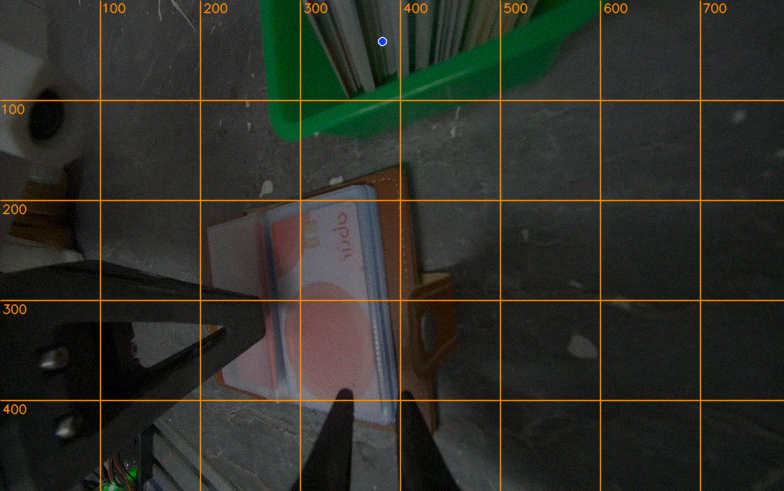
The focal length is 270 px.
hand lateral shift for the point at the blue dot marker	0.4 cm right.
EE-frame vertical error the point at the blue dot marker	10.3 cm up.
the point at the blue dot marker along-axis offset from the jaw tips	4.6 cm.
